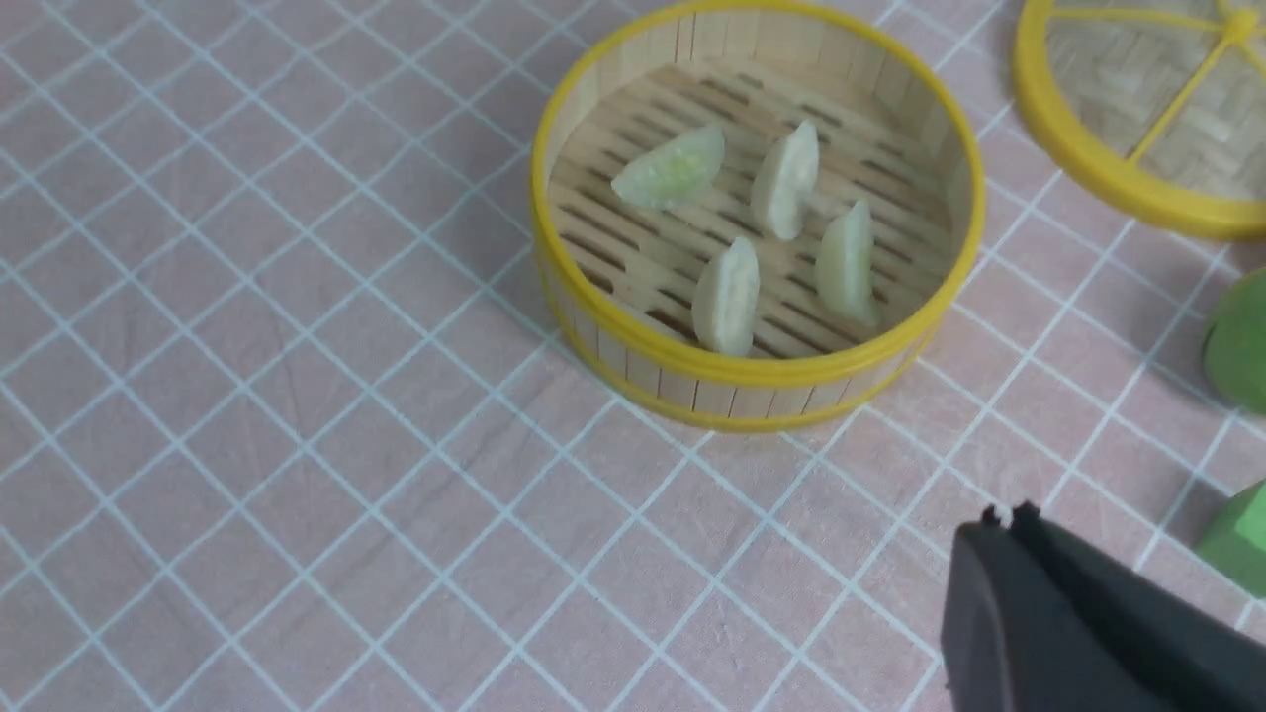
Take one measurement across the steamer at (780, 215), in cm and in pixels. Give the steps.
Actual size: about 21.3 cm
Edge pixels: (533, 215), (983, 215)
Apparent size = 983 - 533 = 450 px
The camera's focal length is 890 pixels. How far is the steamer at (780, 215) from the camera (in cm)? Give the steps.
Distance from the camera = focal length * actual size / apparent size = 890 * 21.3 / 450 = 42.1 cm
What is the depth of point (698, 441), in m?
0.447
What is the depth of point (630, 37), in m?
0.466
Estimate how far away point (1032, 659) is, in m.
0.082
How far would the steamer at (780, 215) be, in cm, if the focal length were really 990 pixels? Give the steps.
Distance from the camera = focal length * actual size / apparent size = 990 * 21.3 / 450 = 46.9 cm
